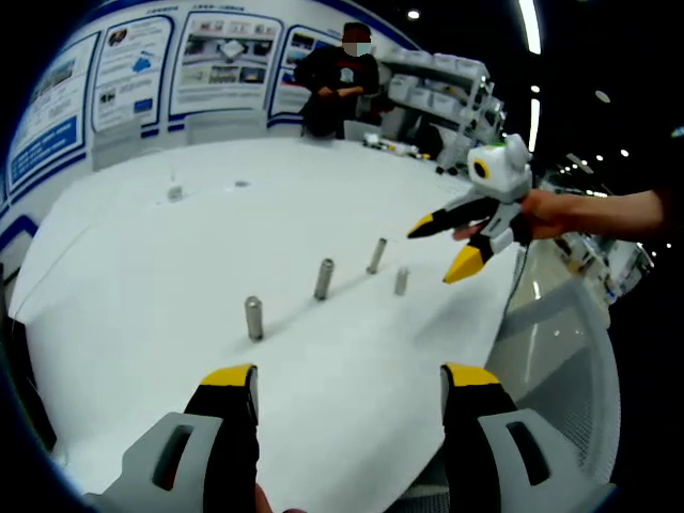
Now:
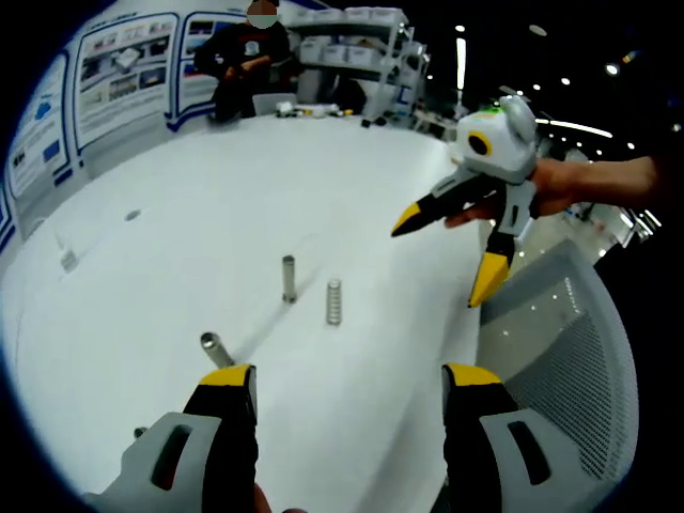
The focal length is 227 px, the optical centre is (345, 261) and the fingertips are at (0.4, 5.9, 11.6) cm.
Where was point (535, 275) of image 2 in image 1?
[544, 304]
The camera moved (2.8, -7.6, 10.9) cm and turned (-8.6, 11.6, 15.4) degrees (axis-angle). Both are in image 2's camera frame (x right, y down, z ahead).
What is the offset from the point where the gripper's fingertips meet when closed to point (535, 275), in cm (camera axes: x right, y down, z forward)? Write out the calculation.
In image 1: (544, 304)
Lens distortion: too large to triangulate
Depth by eye ~ 21.9 cm
Right of the camera ~ 24.8 cm
Down from the camera ~ 1.8 cm
From the fingertips = (right, down, depth) - fingertips = (24.8, 1.8, 21.9) - (0.4, 5.9, 11.6) = (24.4, -4.1, 10.3) cm
Between the fingers? no
